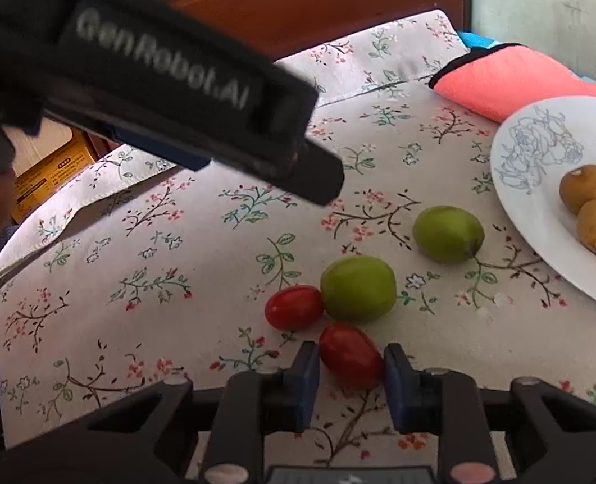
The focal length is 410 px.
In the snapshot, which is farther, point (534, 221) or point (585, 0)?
point (585, 0)

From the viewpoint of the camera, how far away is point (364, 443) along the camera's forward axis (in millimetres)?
145

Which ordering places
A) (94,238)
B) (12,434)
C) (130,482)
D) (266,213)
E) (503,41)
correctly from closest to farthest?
(130,482) < (12,434) < (266,213) < (94,238) < (503,41)

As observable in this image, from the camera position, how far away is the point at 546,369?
0.144 metres

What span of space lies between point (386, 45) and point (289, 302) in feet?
0.986

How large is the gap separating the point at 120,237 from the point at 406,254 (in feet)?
0.618

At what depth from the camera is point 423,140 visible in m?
0.275

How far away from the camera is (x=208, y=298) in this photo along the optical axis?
21.3 centimetres

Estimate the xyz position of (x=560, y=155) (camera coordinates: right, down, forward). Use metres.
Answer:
(0.166, -0.057, 0.226)

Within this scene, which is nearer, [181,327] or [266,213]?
[181,327]

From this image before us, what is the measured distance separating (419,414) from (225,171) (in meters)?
0.242

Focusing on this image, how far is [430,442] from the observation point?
13.9 cm

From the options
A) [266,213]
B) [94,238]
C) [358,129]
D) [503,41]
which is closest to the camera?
[266,213]

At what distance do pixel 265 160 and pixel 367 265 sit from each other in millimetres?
104

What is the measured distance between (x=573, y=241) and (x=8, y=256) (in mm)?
377

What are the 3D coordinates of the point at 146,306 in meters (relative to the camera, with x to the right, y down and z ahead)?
(-0.084, 0.035, 0.217)

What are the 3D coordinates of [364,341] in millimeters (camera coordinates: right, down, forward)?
(22, 33, 136)

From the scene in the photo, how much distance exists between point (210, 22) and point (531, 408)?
34.6cm

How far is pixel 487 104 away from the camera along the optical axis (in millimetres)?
279

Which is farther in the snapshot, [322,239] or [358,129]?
[358,129]

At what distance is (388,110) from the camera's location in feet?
1.045

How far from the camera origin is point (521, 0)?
0.376 m

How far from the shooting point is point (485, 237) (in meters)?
0.201
